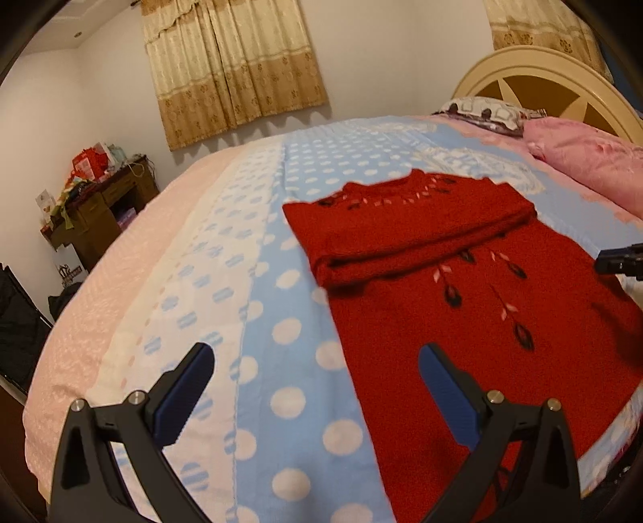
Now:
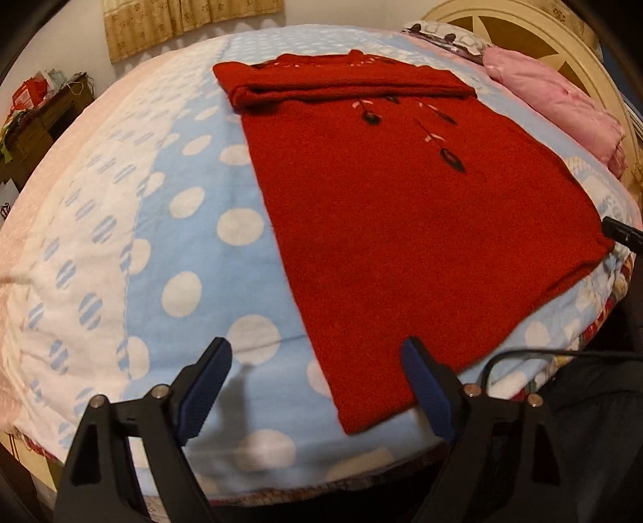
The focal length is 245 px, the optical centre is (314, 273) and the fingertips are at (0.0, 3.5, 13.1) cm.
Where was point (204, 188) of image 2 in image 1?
[304, 391]
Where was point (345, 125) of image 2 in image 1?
[430, 313]
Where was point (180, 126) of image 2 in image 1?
[262, 291]
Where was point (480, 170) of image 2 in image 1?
[546, 339]
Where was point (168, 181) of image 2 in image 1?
[264, 374]
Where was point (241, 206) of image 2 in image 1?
[342, 418]
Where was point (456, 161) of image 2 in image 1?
[527, 337]
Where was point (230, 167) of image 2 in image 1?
[328, 372]
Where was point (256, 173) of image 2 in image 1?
[355, 385]
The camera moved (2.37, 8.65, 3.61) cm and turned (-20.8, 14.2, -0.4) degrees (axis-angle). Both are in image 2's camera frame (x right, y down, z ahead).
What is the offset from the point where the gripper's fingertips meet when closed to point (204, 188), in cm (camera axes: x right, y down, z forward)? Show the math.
Match in image 1: (304, 391)
Lens distortion: too large to triangulate
Estimated depth ≈ 15.7 cm
Right of the camera ≈ -8.0 cm
Down from the camera ≈ -6.2 cm
Offset = (right, down, depth) - fingertips = (-8.0, -6.2, 15.7) - (0.0, 3.5, 13.1) = (-8.0, -9.7, 2.6) cm
Would closing now pinch that exact spot? no
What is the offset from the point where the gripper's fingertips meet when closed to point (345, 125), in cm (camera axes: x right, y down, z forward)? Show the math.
Match in image 1: (430, 313)
Lens distortion: too large to triangulate
Estimated depth ≈ 18.1 cm
Right of the camera ≈ 2.6 cm
Down from the camera ≈ -12.6 cm
Offset = (right, down, depth) - fingertips = (2.6, -12.6, 18.1) - (0.0, 3.5, 13.1) = (2.6, -16.1, 5.0) cm
Would closing now pinch that exact spot? no
